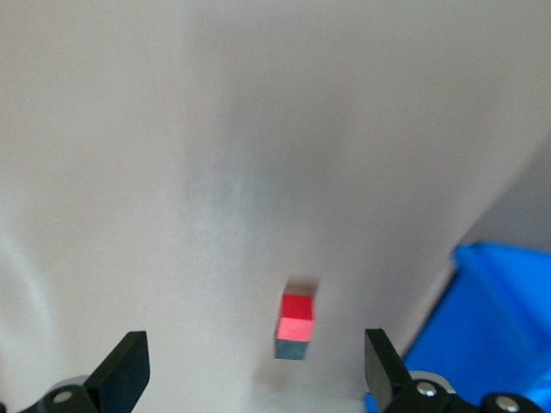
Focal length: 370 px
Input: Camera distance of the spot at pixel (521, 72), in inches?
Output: 11.5
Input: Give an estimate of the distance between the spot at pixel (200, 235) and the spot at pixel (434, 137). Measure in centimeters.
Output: 24.6
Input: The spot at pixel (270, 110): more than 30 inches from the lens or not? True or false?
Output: false
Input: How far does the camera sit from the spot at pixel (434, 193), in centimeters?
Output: 35.6
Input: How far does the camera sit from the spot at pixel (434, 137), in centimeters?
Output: 32.3
